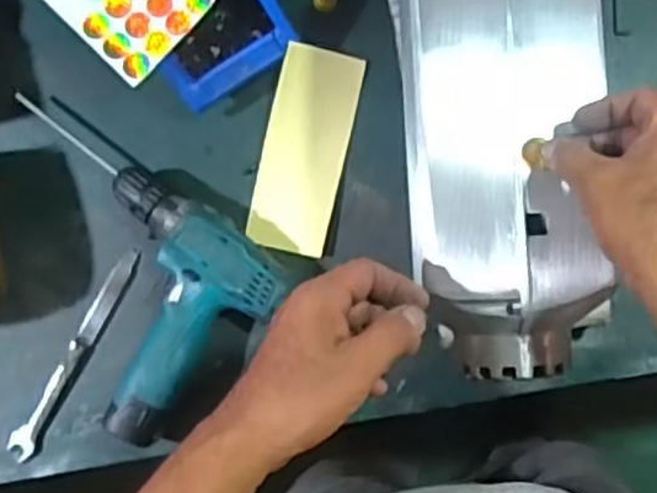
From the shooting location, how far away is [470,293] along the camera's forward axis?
507 mm

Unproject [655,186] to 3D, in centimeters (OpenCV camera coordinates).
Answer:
(18.0, -3.3, 41.1)

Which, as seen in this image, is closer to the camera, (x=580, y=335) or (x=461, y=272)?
(x=461, y=272)

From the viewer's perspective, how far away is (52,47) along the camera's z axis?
75.7 cm

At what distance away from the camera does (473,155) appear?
507 millimetres

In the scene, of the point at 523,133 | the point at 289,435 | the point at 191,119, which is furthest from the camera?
the point at 191,119

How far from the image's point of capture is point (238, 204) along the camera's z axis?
739 millimetres

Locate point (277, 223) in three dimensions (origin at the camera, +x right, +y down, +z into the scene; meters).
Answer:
(-0.045, -0.022, 0.716)

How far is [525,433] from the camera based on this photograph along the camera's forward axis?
4.129 ft

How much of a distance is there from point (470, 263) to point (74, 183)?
413 mm

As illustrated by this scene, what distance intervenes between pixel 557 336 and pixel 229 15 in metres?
0.415

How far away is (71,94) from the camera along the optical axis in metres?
0.757

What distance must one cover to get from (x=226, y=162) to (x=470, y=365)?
321mm

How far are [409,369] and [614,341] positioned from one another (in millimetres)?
184

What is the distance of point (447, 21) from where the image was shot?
512mm

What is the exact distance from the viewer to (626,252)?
41.3 centimetres

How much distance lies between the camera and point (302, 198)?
0.714 m

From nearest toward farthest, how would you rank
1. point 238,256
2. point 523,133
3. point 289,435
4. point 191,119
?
1. point 289,435
2. point 523,133
3. point 238,256
4. point 191,119

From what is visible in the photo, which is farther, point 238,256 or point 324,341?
point 238,256

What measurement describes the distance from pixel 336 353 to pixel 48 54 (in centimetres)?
48.4

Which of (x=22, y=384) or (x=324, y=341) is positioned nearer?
(x=324, y=341)

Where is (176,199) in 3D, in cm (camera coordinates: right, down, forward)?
(-13.0, -4.1, 69.3)

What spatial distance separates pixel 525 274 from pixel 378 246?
231 mm
